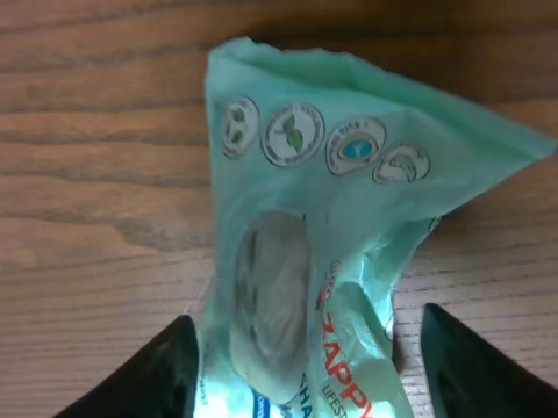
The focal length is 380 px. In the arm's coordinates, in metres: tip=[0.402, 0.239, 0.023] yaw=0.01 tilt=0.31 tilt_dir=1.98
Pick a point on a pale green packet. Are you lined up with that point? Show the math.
Pale green packet: at (315, 209)
Spot straight below the gripper: (299, 345)
Error right in the image ~ 0.004 m
Error up in the image ~ 0.035 m
Image right, in the arm's axes = (cos(yaw), sin(yaw)) = (cos(0.01), sin(0.01)) = (1.000, 0.010)
Image up, in the arm's axes = (-sin(yaw), cos(yaw)) = (-0.010, 1.000)
Move = error right * image right + error up * image up = 0.004 * (1.000, 0.010) + 0.035 * (-0.010, 1.000) = (0.004, 0.035) m
New position = tip + move = (0.402, 0.239) + (0.004, 0.035) = (0.406, 0.274) m
Distance to move = sqrt(0.004**2 + 0.035**2) = 0.035 m
Lined up (within 0.02 m)? 0.035 >= 0.02, so no
